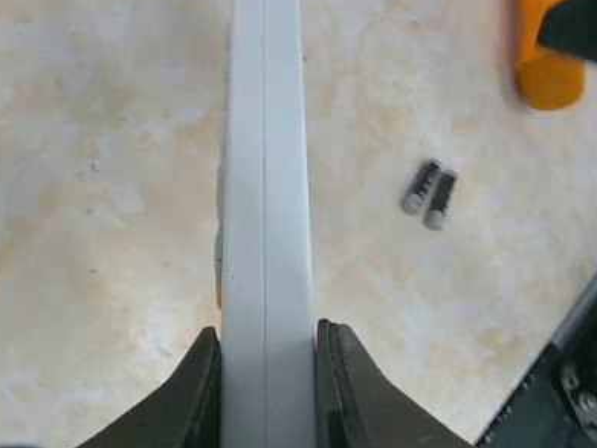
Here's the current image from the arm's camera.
Point (5,379) sits 10 inches from the camera.
Point (216,190) sits 13 inches from the camera.
Point (506,447) sits 17 inches from the camera.
Point (512,272) sits 19 inches from the camera.
Point (437,298) sits 16 inches from the camera.
